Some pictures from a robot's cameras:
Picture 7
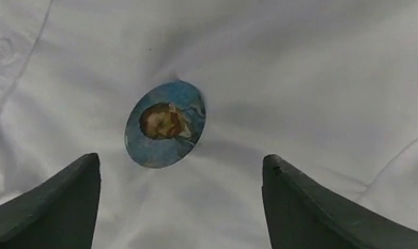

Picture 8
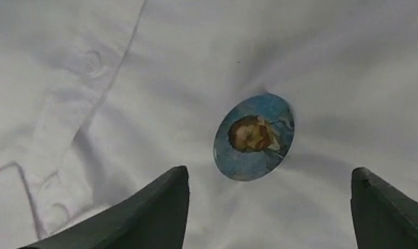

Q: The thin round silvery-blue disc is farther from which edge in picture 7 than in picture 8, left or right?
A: right
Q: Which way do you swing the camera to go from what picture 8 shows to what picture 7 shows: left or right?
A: right
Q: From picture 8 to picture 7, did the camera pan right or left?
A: right
